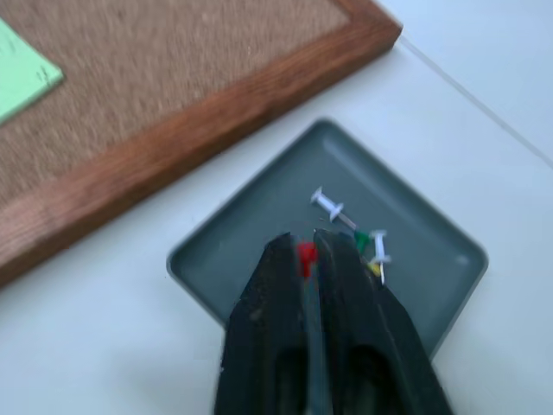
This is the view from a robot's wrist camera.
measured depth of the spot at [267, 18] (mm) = 161
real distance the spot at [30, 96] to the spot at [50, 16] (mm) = 41
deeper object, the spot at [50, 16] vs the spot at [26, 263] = spot at [50, 16]
